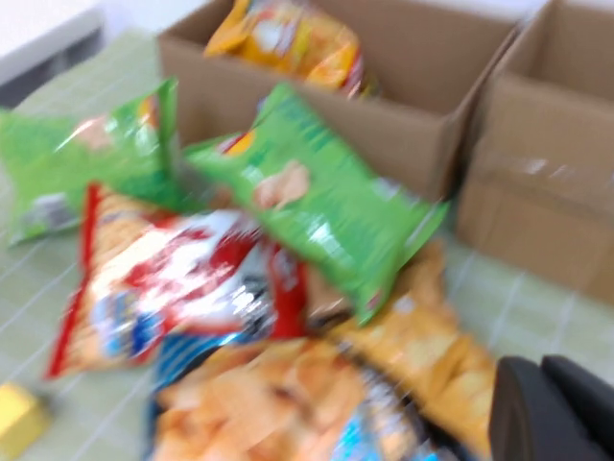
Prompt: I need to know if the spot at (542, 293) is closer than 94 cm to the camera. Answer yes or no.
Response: Yes

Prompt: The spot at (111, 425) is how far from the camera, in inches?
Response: The distance between the lens and the spot at (111, 425) is 17.8 in.

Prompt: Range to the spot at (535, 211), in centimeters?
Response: The z-distance from the camera to the spot at (535, 211) is 51.1 cm.

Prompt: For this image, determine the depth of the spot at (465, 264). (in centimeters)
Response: The z-distance from the camera to the spot at (465, 264) is 56.2 cm.

